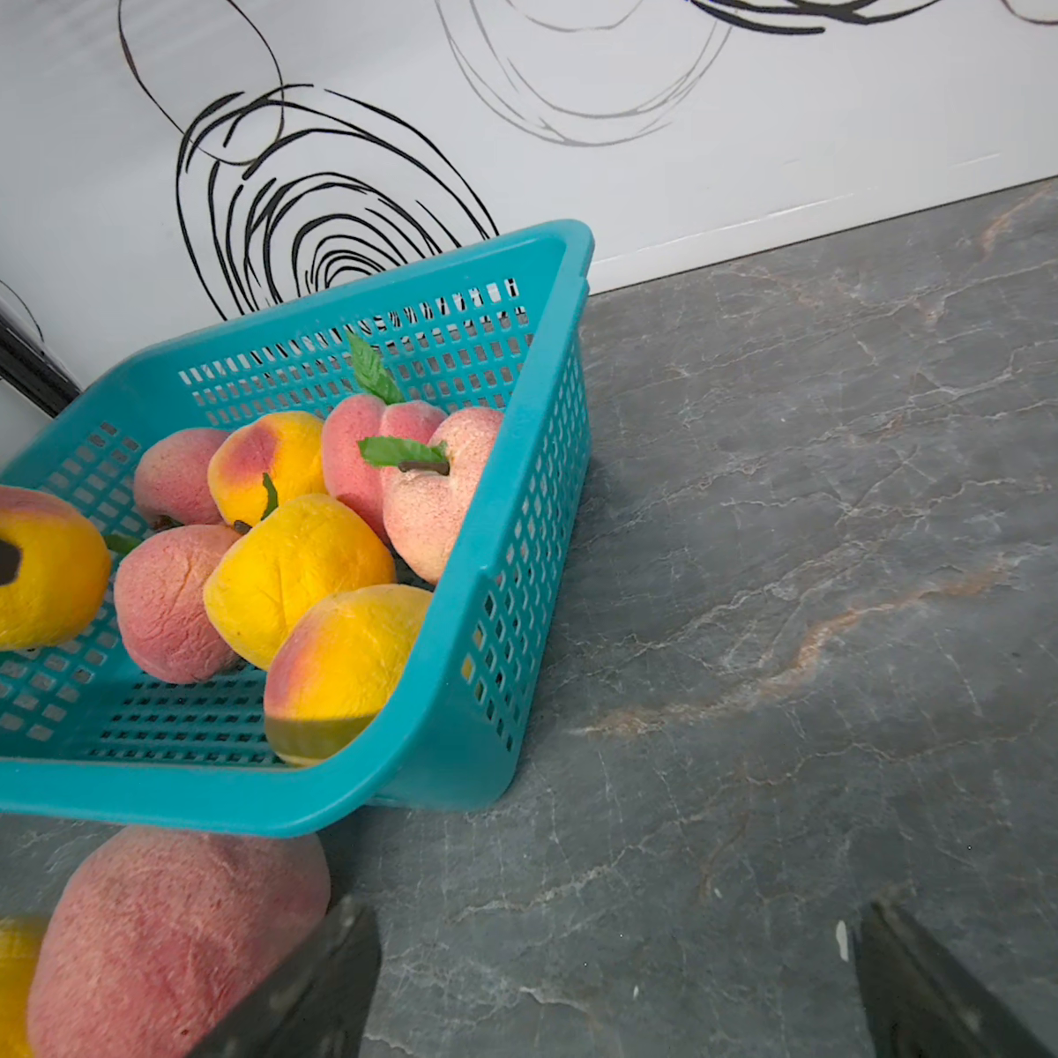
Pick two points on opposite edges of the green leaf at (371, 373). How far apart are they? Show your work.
True span ≈ 4.3 cm
Edges: (347, 333), (390, 404)
Span in pixels = √((390 − 347)² + (404 − 333)²) = 83 px
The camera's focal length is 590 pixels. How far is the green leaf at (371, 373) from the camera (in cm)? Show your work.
Depth = focal length × true span / span in pixels = 590 × 4.3 / 83 = 30.6 cm
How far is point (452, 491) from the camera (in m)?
0.25
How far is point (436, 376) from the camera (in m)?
0.35
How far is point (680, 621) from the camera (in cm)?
25.4
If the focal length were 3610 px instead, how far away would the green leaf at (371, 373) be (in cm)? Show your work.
Depth = focal length × true span / span in pixels = 3610 × 4.3 / 83 = 187.0 cm
